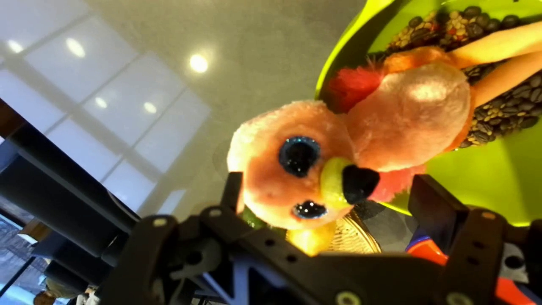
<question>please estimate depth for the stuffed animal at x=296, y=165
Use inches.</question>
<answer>Approximately 6.1 inches.</answer>
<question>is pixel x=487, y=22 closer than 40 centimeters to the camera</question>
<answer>Yes</answer>
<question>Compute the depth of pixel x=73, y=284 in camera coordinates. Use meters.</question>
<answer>It's roughly 4.248 meters from the lens.</answer>
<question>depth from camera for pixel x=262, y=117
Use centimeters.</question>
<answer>It's 18.1 centimeters away.</answer>
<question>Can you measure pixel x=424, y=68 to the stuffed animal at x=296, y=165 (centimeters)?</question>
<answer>Approximately 9.7 centimeters.</answer>
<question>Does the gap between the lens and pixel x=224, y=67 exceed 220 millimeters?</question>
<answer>Yes</answer>
